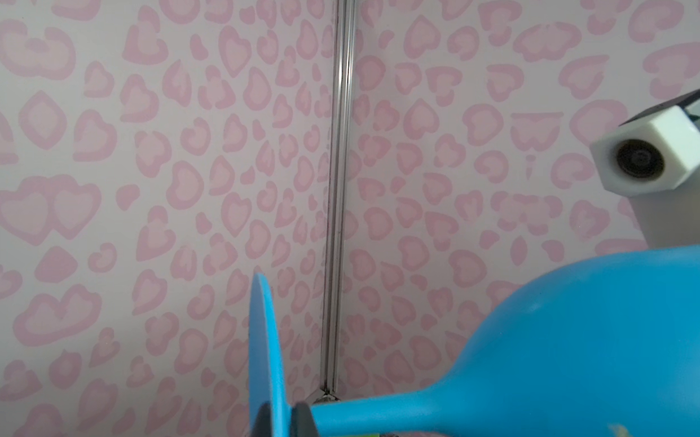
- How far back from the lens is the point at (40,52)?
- Roughly 37.6 cm from the viewpoint.
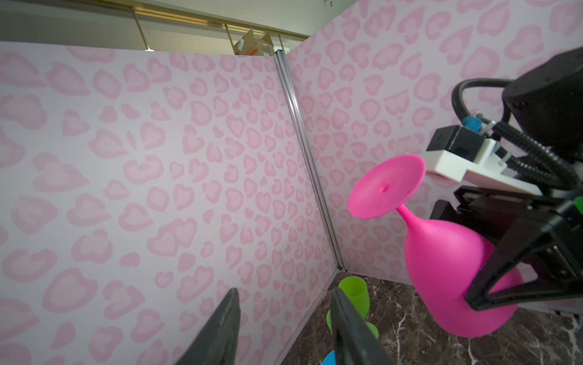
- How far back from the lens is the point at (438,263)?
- Roughly 18.8 cm from the viewpoint.
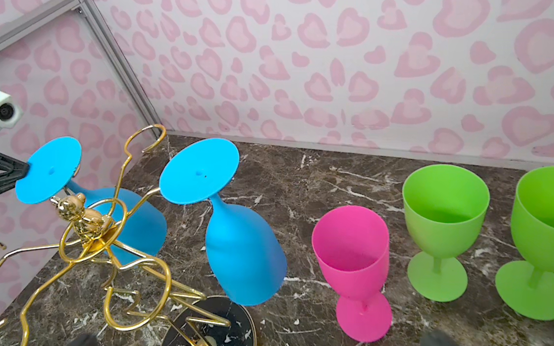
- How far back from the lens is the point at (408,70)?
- Roughly 57.9 cm from the viewpoint.
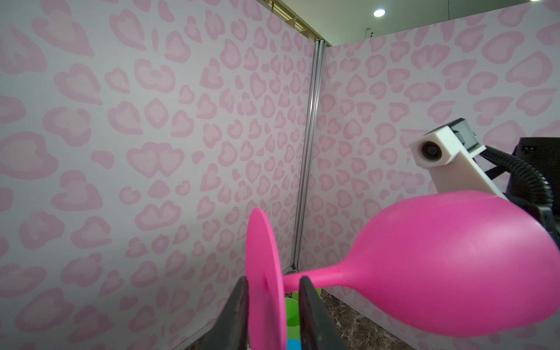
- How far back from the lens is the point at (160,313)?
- Roughly 52.0 cm from the viewpoint.
